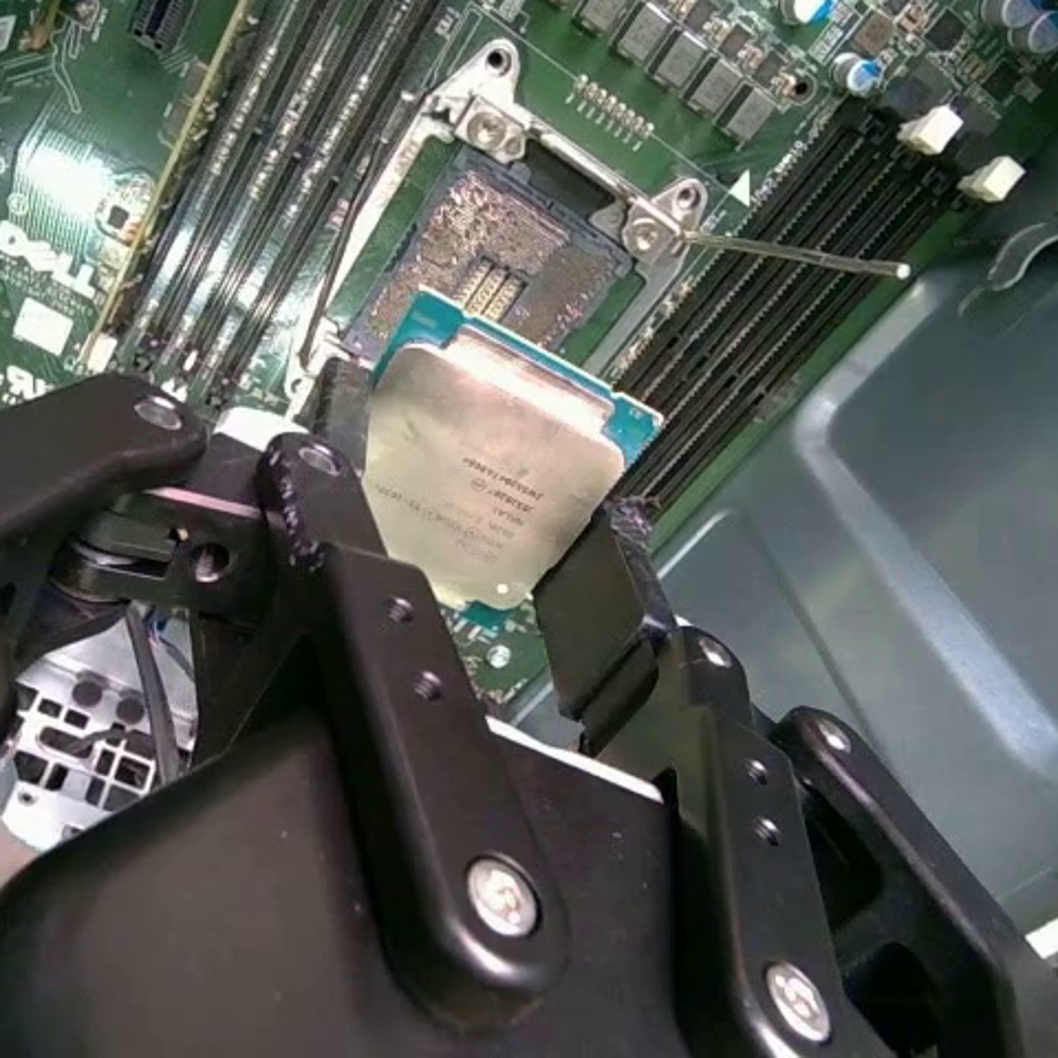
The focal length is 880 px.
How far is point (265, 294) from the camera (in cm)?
22.3
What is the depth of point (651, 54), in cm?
19.0
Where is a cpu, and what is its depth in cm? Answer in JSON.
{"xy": [492, 497], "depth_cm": 15.0}
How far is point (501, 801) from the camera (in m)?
0.070
